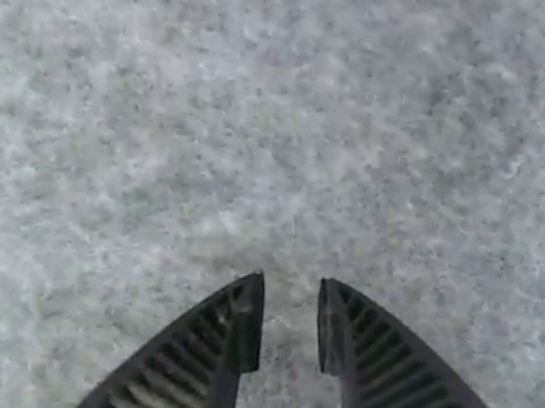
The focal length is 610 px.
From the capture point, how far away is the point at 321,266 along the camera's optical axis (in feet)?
0.457

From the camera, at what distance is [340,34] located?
0.142 metres

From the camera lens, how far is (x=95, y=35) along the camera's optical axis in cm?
14.2

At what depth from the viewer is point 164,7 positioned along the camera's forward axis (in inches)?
5.60

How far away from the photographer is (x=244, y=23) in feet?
0.467

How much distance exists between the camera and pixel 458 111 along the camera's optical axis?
5.59 inches

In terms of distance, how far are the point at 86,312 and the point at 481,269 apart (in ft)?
0.294

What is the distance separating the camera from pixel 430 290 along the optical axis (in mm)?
139

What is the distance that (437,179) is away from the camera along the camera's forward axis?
0.141 metres

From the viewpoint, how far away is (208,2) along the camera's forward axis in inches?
5.61

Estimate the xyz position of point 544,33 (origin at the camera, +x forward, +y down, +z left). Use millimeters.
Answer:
(143, -42, -66)

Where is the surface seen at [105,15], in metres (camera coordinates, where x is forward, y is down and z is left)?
(0.142, -0.042, 0.037)

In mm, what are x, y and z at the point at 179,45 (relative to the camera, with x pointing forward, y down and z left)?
(142, -36, 21)

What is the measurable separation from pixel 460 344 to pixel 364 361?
0.047 meters

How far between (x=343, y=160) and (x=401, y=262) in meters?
0.027

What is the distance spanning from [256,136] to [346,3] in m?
0.038

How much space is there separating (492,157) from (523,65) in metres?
0.024

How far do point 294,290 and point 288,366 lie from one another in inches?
0.66
